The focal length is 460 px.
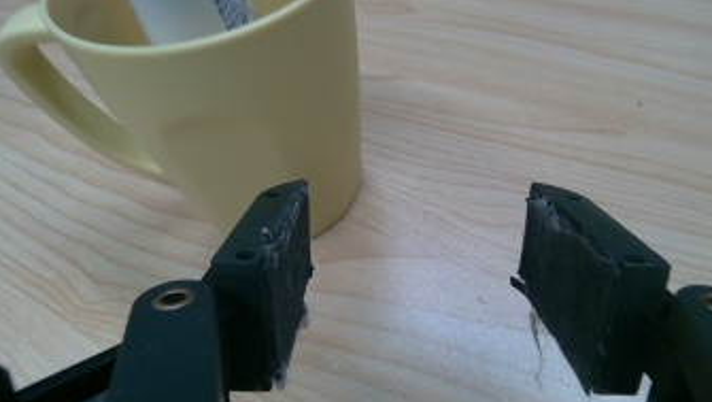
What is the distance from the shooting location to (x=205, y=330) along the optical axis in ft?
0.203

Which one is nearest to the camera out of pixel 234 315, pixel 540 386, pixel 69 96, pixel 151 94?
pixel 234 315

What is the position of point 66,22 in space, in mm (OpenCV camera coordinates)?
(-83, -52, 137)

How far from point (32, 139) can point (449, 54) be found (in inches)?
9.08

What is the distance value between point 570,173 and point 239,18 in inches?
5.76

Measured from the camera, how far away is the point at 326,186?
6.72 inches

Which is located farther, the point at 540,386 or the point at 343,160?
the point at 343,160

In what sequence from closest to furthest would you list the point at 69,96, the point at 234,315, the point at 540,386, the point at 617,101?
the point at 234,315, the point at 540,386, the point at 69,96, the point at 617,101

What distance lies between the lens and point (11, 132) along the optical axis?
261 mm

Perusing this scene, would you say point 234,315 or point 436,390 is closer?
point 234,315

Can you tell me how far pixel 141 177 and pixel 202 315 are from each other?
0.604ft

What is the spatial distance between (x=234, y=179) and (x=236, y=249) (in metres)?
0.079

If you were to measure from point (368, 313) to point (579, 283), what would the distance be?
100 millimetres

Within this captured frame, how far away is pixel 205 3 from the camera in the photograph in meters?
0.120

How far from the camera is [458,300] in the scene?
0.168 m

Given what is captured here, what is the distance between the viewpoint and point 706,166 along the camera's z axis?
188 mm

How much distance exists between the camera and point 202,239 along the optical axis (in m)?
0.201

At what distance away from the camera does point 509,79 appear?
0.236 m

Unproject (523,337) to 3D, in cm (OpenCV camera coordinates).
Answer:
(5.8, 4.7, 15.7)

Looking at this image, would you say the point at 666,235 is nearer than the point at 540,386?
No

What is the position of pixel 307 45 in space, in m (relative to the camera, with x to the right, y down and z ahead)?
(-0.013, -0.041, 0.122)

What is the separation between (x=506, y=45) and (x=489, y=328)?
166 millimetres

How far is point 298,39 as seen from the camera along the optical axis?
11.8 cm
